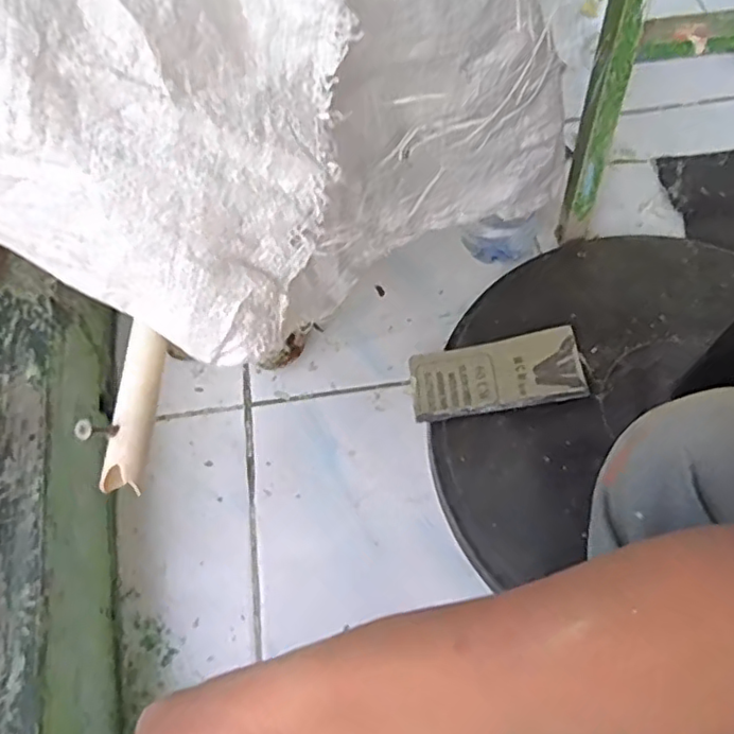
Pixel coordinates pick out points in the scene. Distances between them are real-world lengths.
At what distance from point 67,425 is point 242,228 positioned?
26.1 centimetres

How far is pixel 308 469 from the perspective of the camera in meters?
0.554

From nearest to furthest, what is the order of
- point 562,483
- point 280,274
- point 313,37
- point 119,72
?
1. point 119,72
2. point 313,37
3. point 280,274
4. point 562,483

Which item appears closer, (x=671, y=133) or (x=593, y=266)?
(x=593, y=266)

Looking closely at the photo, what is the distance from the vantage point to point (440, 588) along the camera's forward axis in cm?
50.3

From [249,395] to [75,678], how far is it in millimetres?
261

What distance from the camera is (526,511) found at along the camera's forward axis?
1.601 feet

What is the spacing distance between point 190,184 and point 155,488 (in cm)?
33.7

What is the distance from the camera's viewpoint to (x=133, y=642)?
494mm

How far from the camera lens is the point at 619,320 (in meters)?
0.551

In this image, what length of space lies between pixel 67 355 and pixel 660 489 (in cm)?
43.6

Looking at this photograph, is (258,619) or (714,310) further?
(714,310)

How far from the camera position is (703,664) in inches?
9.15

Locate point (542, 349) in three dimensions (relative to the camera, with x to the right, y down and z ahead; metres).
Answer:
(0.146, -0.015, 0.539)

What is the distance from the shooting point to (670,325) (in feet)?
1.796

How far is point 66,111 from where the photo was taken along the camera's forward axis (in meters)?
0.263

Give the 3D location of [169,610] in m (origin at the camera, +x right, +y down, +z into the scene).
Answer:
(-0.153, 0.189, 0.503)

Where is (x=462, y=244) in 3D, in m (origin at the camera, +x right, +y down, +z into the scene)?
(0.095, -0.122, 0.646)

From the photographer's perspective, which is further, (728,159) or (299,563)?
(728,159)

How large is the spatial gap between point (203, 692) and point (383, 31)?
334 millimetres

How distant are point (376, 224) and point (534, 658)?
1.223 feet

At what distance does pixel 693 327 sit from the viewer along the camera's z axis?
0.546 m

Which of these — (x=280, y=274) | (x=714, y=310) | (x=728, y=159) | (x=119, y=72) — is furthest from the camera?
(x=728, y=159)
